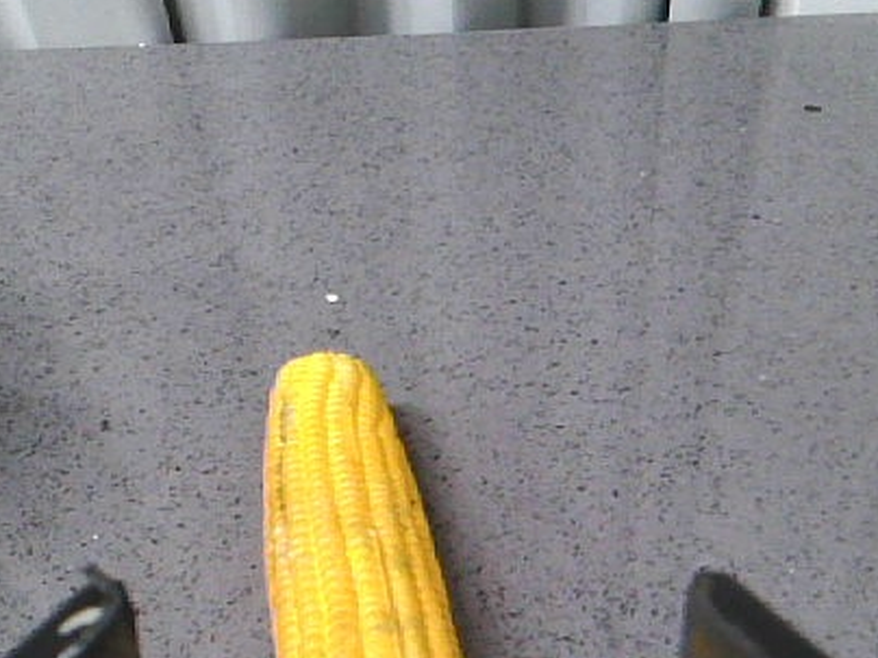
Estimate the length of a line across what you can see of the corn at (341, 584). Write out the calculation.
True size ≈ 4.8 cm
Opposite edges: (270, 599), (438, 565)
Size in the image = √((438 - 270)² + (599 - 565)²) = 171 px
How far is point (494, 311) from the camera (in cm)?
44.3
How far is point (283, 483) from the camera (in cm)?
32.4
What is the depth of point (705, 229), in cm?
47.6
